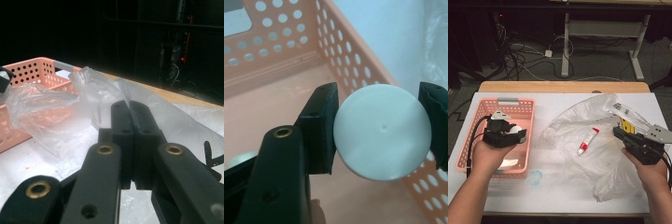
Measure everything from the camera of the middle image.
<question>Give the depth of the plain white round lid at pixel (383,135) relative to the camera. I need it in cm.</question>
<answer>7.4</answer>
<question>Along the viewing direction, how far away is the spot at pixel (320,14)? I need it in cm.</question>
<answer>19.8</answer>
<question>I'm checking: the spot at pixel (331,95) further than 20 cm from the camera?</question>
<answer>no</answer>
